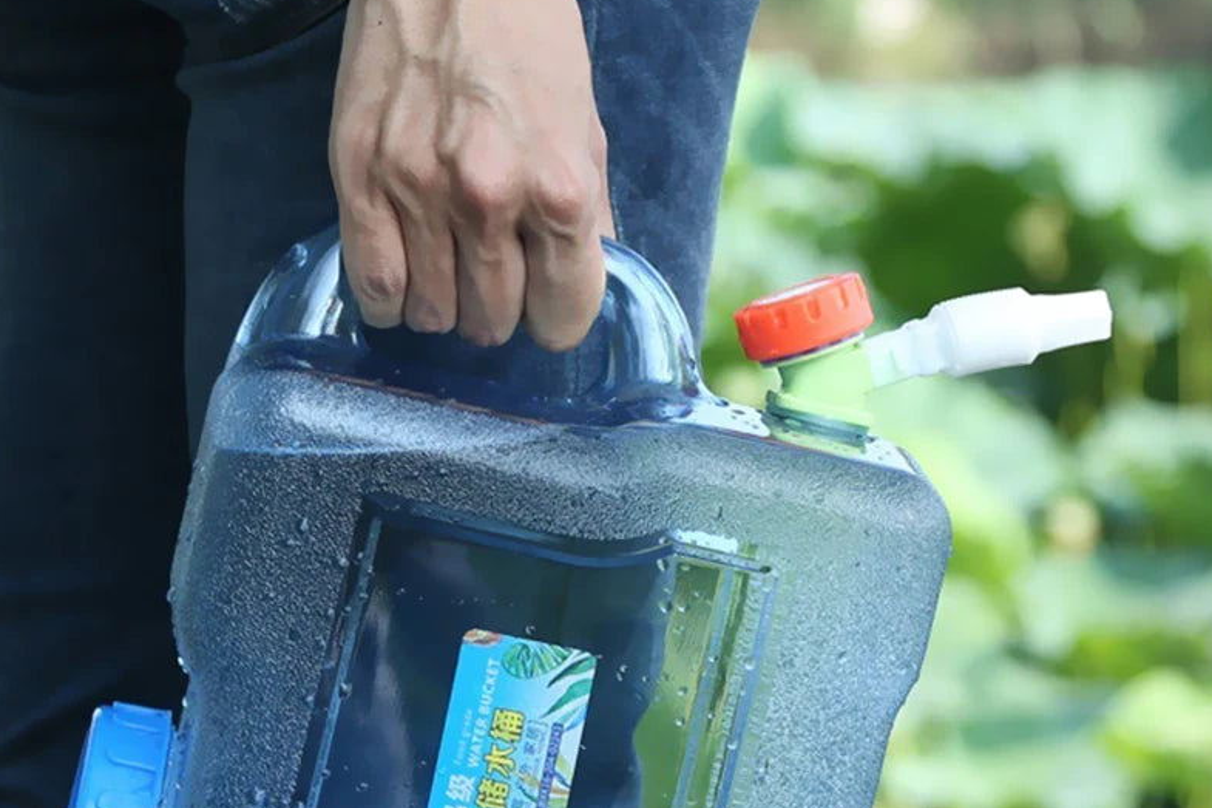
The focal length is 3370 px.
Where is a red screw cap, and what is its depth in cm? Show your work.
Pixel: (805, 319)
Endpoints: (741, 339), (870, 297)
Span in pixels = sqrt((870 - 741)**2 + (339 - 297)**2) = 136 px
Actual span ~ 4.7 cm
Distance = focal length * actual span / span in pixels = 3370 * 4.7 / 136 = 116.5 cm
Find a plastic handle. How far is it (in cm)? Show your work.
Pixel: (470, 370)
Endpoints: (243, 319), (698, 365)
Span in pixels = sqrt((698 - 243)**2 + (365 - 319)**2) = 457 px
Actual span ~ 16.3 cm
Distance = focal length * actual span / span in pixels = 3370 * 16.3 / 457 = 120.2 cm
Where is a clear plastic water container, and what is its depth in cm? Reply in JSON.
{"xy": [496, 788], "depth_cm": 119.5}
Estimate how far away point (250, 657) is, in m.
1.205
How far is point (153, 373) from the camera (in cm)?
133.2
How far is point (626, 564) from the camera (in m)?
1.227
